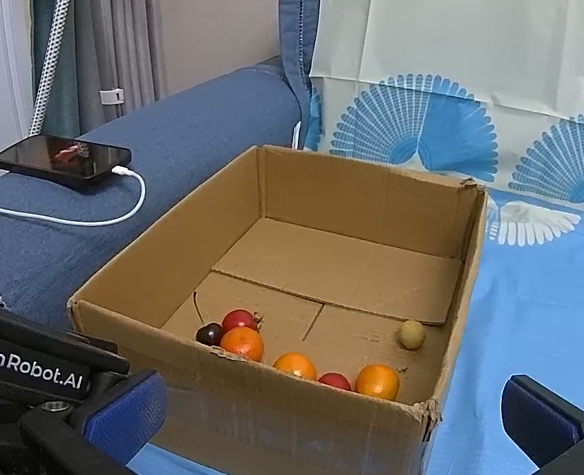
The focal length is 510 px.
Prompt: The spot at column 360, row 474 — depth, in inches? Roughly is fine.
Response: Its depth is about 13 in.

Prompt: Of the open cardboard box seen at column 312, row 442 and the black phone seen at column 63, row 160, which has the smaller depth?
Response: The open cardboard box is closer.

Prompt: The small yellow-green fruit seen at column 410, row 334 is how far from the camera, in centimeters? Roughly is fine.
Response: Depth: 47 cm.

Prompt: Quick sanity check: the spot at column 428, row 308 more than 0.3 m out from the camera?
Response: Yes

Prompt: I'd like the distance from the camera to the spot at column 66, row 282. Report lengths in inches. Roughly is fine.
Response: Looks like 17 in.

